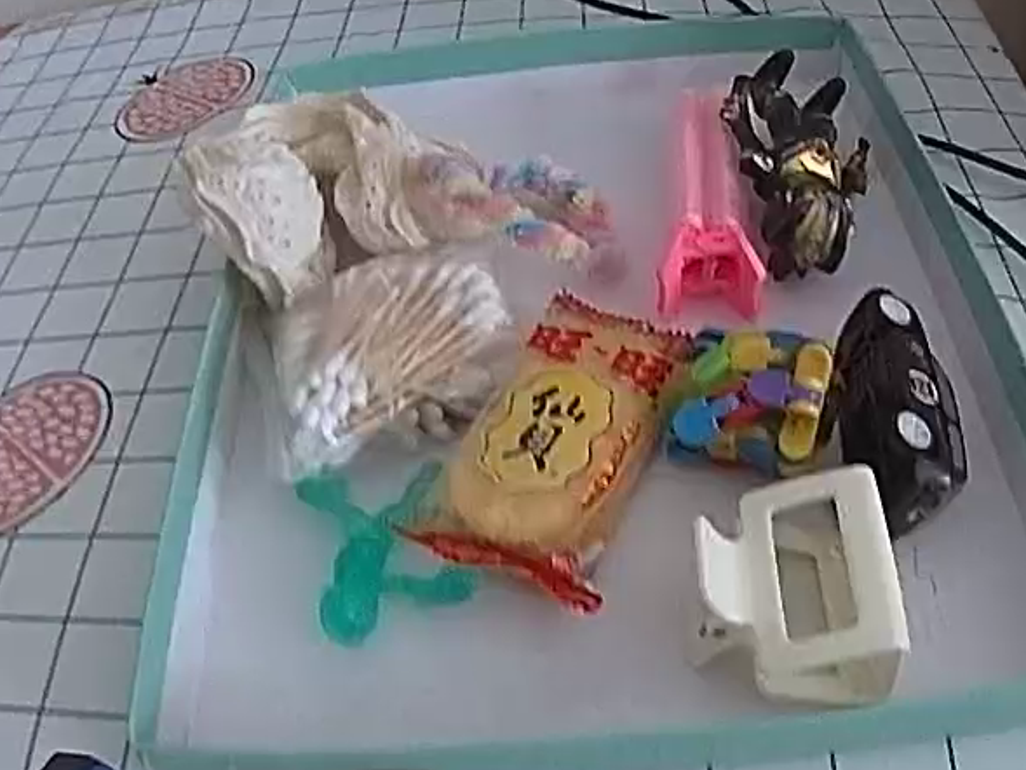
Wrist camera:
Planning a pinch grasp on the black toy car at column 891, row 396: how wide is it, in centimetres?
3.4
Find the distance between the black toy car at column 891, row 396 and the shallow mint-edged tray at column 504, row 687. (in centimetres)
12.3
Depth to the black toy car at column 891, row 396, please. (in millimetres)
268
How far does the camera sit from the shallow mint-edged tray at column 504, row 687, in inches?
10.1
